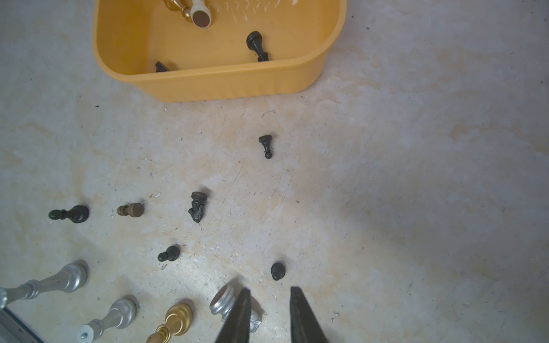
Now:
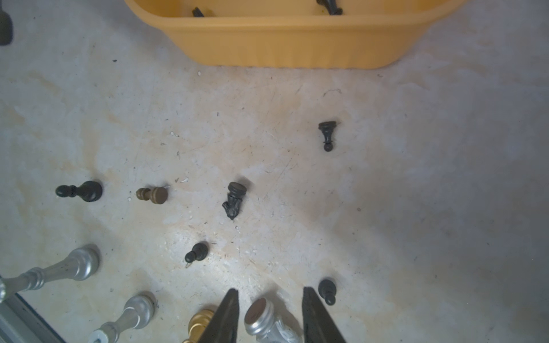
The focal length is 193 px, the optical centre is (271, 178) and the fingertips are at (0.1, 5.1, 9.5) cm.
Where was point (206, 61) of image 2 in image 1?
[169, 100]
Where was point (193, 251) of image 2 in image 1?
[165, 252]
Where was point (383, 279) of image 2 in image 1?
[322, 256]
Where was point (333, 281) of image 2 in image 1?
[282, 263]
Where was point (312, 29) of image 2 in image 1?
[243, 72]
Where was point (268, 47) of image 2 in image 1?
[214, 86]
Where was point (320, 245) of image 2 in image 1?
[270, 235]
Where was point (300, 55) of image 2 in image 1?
[238, 89]
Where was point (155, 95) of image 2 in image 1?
[130, 130]
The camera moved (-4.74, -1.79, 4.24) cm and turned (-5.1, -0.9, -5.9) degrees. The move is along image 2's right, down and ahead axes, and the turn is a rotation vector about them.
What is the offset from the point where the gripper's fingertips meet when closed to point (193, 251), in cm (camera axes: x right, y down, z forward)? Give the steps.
Match in image 1: (165, 252)
Lens distortion: small
With the camera's turn undone = (165, 252) rotated by (5.1, 0.9, 5.9) degrees = (166, 222)
Disparity in y = 222 - 251 = -29 px
Pixels from centre = 222 - 178 = 44 px
Depth = (focal length * move down - pixels from centre * move ahead) / disparity = (193 * (-1.79) - 44 * 4.24) / (-29) = (-345.47 - 186.56) / (-29) = -532.03 / (-29) = 18.3 cm
Right of the camera ~ -7.4 cm
Down from the camera ~ 6.4 cm
Offset = (right, down, depth) - fingertips = (-7.4, 6.4, 18.3) - (0.1, 5.1, 9.5) = (-7.5, 1.3, 8.8) cm
Between the fingers? no
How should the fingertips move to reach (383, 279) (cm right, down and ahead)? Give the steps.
Match in image 1: (322, 256)
Lens distortion: small
With the camera's turn undone = (322, 256) rotated by (5.1, 0.9, 5.9) degrees = (316, 242)
Disparity in x = 316 - 383 = -67 px
Pixels from centre = 316 - 271 = 45 px
Depth = (focal length * move right - pixels from centre * move ahead) / disparity = (193 * (-4.74) - 45 * 4.24) / (-67) = (-914.82 - 190.8) / (-67) = -1105.62 / (-67) = 16.5 cm
Right of the camera ~ 9.6 cm
Down from the camera ~ 8.1 cm
Offset = (right, down, depth) - fingertips = (9.6, 8.1, 16.5) - (0.1, 5.1, 9.5) = (9.5, 3.0, 7.0) cm
Between the fingers? no
